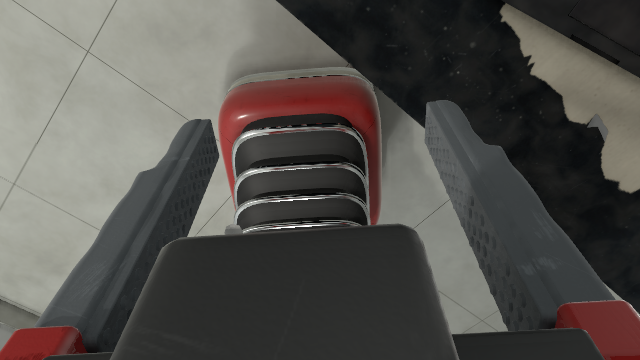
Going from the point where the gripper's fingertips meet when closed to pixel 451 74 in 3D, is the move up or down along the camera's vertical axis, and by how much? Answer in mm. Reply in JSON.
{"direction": "up", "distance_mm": 107}

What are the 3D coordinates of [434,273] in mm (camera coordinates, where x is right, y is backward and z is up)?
(457, -1726, -373)

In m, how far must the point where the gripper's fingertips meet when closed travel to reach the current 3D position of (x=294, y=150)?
0.931

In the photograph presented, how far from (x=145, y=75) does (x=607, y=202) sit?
47.30 inches

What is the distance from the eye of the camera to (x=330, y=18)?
0.485 m

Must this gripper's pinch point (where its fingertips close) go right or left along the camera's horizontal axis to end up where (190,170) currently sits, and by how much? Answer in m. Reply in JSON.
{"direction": "left", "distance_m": 0.041}

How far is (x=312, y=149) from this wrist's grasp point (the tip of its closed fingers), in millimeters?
927

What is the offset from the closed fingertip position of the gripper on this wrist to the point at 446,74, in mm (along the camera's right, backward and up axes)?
(152, -352, 107)

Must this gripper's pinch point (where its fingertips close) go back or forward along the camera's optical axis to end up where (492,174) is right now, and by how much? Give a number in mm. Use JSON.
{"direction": "back", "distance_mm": 53}

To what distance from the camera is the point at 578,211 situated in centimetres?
62.8

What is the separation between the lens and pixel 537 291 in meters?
0.081

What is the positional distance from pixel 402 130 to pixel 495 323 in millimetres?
1054

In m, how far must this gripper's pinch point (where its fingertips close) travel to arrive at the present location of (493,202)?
0.079

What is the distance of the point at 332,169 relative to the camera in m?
1.070

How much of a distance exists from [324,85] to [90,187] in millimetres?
936

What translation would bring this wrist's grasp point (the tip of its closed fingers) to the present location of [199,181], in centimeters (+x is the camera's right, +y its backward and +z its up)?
(-4.0, 2.3, -2.0)

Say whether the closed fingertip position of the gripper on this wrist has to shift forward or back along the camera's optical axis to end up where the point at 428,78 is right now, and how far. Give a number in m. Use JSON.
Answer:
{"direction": "forward", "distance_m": 0.355}

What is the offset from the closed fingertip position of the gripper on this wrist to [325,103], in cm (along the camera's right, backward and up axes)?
(1.4, -93.1, 17.5)

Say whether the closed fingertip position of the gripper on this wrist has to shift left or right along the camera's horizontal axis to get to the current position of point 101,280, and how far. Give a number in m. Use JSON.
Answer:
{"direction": "left", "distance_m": 0.046}

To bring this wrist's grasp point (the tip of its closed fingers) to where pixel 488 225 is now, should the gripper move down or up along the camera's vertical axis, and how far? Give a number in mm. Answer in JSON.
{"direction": "down", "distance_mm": 30}
